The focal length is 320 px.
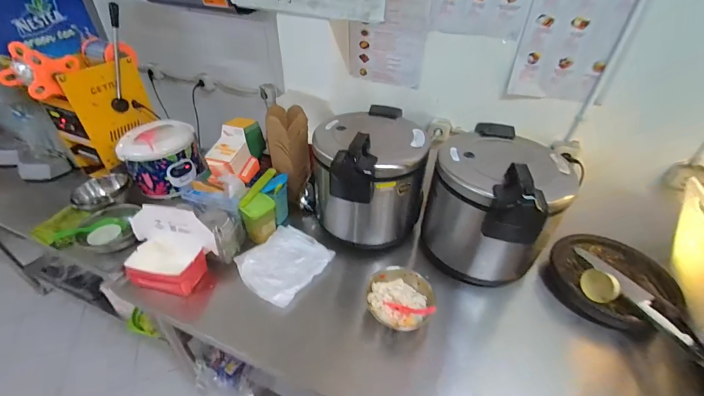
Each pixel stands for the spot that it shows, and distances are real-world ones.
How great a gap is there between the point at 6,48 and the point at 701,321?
2.202m

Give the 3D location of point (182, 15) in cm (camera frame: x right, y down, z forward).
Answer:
(-91.5, -98.5, 171.9)

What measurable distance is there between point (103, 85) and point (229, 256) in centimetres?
78.6

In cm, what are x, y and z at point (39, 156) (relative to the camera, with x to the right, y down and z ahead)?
(-140.6, -18.9, 143.3)

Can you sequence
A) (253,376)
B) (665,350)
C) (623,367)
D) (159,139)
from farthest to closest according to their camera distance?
1. (253,376)
2. (159,139)
3. (623,367)
4. (665,350)

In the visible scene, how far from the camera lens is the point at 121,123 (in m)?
1.222

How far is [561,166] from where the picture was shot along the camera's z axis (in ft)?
2.837

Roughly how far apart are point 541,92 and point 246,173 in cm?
104.5

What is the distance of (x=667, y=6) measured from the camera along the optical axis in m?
0.756

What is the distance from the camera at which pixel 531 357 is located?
1.157m

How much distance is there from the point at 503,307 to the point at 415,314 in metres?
0.511

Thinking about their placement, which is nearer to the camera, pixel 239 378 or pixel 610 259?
pixel 610 259

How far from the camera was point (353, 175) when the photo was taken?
0.864 meters

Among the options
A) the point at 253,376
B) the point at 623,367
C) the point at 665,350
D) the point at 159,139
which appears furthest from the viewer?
the point at 253,376

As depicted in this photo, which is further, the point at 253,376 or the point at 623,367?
the point at 253,376

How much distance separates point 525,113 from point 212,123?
1515 millimetres

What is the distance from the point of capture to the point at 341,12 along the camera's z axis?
1.025m

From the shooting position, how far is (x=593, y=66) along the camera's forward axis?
3.100ft

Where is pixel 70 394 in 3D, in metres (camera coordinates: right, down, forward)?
(-1.239, 0.864, 1.399)

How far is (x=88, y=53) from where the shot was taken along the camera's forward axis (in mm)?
1261

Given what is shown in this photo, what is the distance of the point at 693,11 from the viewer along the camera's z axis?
2.243 feet

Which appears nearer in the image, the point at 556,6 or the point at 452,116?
the point at 556,6

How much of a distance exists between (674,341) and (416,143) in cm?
81.9
